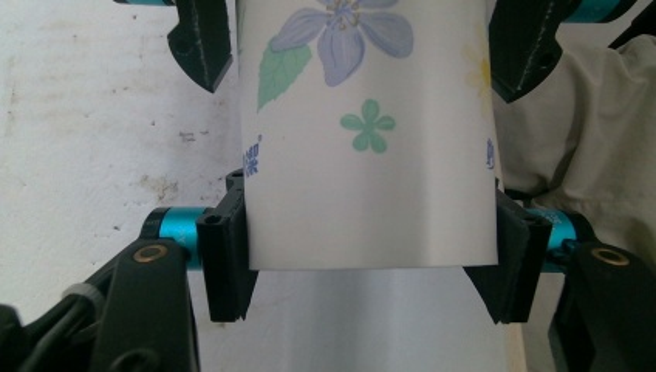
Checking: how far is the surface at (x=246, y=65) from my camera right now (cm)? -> 6.7
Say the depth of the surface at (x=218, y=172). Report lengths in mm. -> 180
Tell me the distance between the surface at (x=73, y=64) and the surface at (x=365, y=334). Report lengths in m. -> 0.219
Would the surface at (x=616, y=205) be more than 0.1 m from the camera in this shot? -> yes
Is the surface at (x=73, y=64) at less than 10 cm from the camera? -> no
